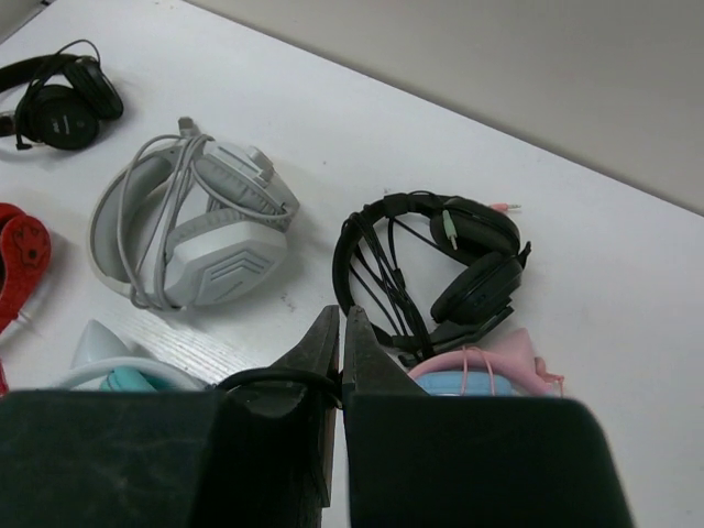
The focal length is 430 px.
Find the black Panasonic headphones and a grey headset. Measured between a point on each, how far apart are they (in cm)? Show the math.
Black Panasonic headphones: pixel (473, 233), depth ≈ 39.4 cm
Grey headset: pixel (213, 257), depth ≈ 36.2 cm
Difference across the image ≈ 22.7 cm
Depth difference = 39.4 - 36.2 = 3.2 cm
Straight-line distance = √(difference across the image² + depth difference²) = √(22.7² + 3.2²) = 22.9 cm
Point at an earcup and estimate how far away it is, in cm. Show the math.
Pixel: (84, 74)
Opposite edges: (83, 98), (107, 78)
Span in the image = √((107 - 83)² + (98 - 78)²) = 31 px
Actual span ≈ 3.4 cm
Distance from the camera = focal length · actual span / span in the image = 430 · 3.4 / 31 = 47.2 cm
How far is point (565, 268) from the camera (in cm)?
45.6
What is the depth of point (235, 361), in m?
0.42
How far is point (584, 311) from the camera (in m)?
0.44
